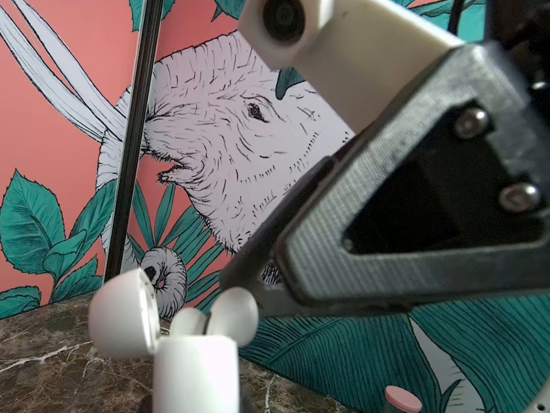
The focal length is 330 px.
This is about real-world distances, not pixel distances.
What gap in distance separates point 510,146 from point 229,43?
2.478 feet

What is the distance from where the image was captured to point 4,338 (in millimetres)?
456

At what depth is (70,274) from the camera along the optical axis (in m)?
0.695

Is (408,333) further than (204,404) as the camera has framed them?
Yes

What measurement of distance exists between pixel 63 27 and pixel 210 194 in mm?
442

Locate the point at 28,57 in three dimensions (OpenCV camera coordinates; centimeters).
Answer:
(-45.1, -26.1, 52.6)

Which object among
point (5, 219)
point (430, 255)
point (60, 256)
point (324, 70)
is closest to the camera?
point (430, 255)

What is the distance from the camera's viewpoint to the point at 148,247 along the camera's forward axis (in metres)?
0.815

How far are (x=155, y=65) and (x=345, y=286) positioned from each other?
87.7 cm

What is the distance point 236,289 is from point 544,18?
0.108 m

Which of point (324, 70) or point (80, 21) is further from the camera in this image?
point (80, 21)

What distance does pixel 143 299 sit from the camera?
72 mm

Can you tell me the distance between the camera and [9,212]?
0.531 metres

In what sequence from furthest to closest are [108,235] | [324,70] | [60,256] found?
[108,235] > [60,256] > [324,70]

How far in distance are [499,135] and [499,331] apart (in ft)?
2.152

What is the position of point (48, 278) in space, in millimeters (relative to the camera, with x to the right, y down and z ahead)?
(-510, 153, 635)

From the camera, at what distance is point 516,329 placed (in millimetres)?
640

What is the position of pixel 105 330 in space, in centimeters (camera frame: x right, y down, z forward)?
(-3.9, 2.7, 6.8)

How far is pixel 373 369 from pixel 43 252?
2.354 ft

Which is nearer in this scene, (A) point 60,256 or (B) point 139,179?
(A) point 60,256

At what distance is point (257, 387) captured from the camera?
579mm

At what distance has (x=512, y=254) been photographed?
0.094 m

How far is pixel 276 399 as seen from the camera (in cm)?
56.1
